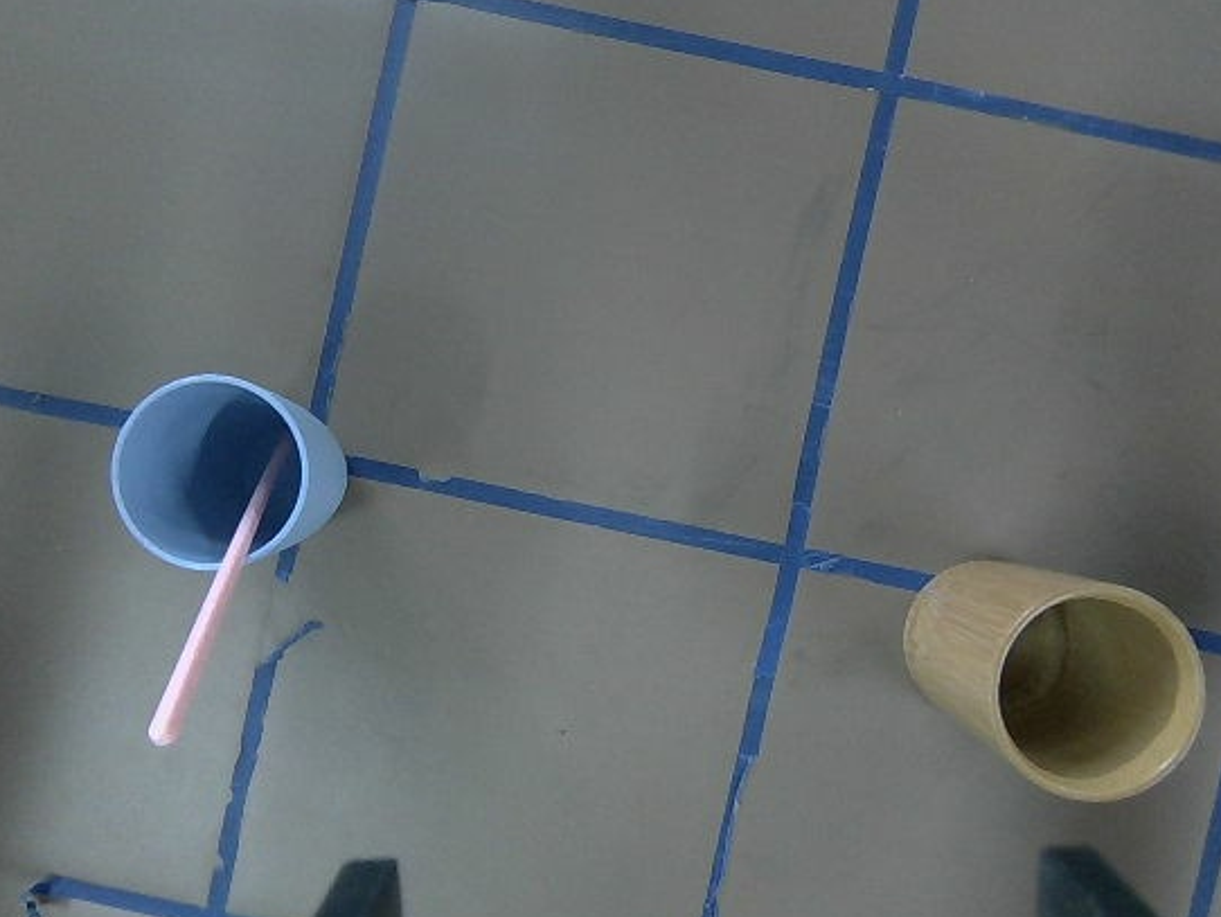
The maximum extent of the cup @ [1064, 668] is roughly 13.6 centimetres.
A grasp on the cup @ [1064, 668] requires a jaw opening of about 7.8 centimetres.
